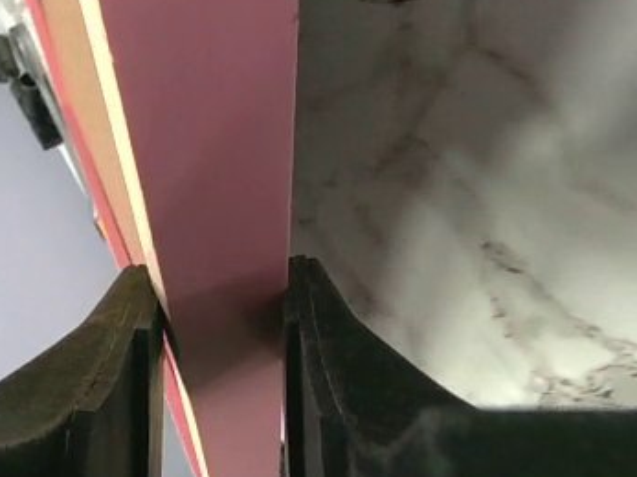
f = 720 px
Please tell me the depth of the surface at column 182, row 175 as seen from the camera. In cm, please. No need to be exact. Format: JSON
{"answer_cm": 10}
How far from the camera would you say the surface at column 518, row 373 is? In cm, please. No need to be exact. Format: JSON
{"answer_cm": 21}
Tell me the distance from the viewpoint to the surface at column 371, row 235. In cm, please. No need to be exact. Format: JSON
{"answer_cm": 24}
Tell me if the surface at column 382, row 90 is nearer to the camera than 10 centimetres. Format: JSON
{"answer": false}
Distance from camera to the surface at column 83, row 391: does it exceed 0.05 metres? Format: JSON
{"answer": true}
